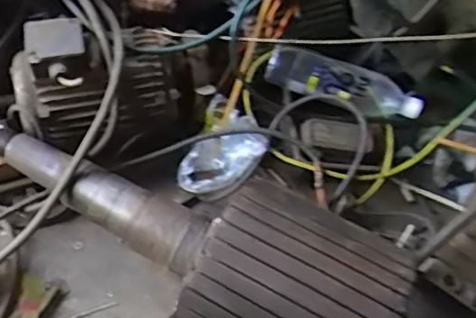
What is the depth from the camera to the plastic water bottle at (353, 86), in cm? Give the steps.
Edge pixels: (269, 59), (422, 111)
Real span across the line of sight ≈ 25.0 cm
Span in the image = √((422 − 269)² + (111 − 59)²) = 162 px
Focal length ≈ 560 px
Depth = focal length × real span / span in the image = 560 × 25.0 / 162 = 86.4 cm
